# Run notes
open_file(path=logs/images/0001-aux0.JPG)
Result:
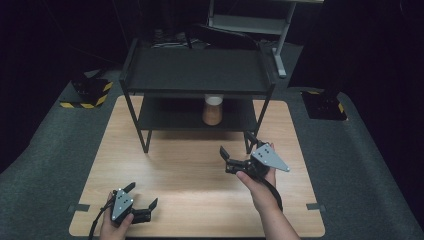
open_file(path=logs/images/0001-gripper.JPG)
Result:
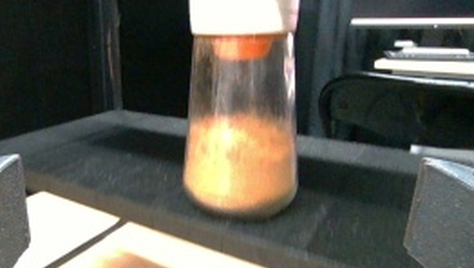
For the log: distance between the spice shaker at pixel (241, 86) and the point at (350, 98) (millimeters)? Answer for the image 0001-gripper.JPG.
about 732 mm
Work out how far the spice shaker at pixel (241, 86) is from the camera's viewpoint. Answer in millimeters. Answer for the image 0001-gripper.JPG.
about 220 mm
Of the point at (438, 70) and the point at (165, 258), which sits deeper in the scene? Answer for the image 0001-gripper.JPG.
the point at (438, 70)
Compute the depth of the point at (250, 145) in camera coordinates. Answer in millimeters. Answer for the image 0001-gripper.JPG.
about 226 mm
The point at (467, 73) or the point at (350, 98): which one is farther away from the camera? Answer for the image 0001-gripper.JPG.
the point at (467, 73)
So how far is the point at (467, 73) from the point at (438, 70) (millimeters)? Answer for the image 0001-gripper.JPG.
about 77 mm
